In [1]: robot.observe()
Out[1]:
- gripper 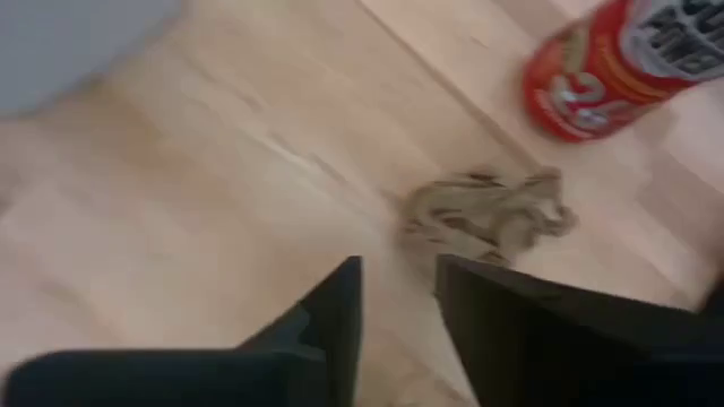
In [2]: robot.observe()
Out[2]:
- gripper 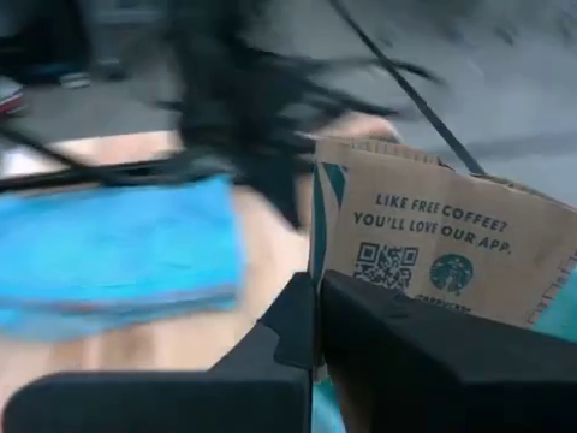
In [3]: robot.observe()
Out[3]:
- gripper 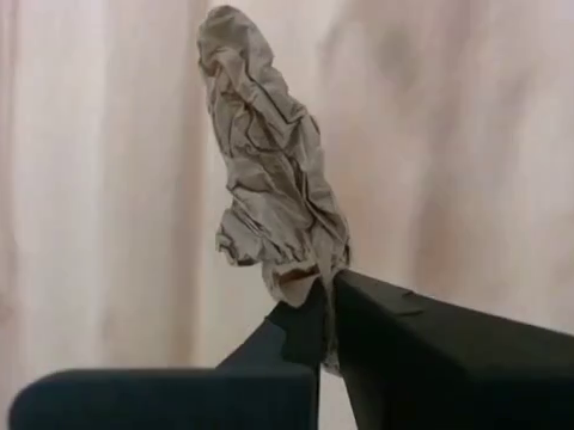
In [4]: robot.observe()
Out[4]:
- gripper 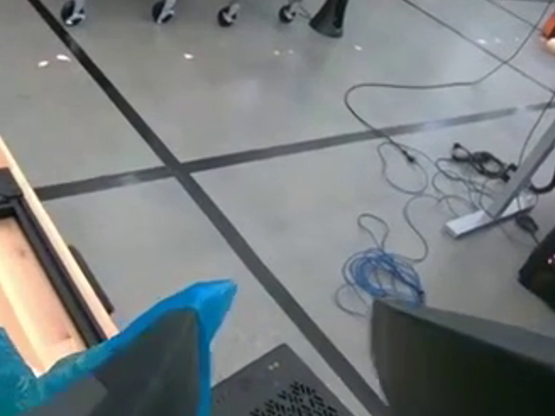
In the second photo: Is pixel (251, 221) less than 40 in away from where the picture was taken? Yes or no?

Yes.

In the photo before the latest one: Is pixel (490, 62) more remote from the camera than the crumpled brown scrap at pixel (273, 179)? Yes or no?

Yes.

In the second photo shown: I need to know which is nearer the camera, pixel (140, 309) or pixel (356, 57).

Pixel (140, 309).

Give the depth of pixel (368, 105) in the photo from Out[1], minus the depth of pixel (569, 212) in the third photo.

2 in.

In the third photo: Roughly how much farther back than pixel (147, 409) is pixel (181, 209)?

5 in.

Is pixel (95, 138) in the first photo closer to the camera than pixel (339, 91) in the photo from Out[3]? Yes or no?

No.

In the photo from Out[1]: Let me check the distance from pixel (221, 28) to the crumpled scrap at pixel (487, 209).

7 in.

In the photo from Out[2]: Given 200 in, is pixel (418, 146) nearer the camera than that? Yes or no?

Yes.

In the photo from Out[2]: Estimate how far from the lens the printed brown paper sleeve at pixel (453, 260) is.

5 in.

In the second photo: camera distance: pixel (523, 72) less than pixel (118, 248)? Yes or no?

No.

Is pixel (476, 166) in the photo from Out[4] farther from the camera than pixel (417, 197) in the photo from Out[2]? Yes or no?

Yes.

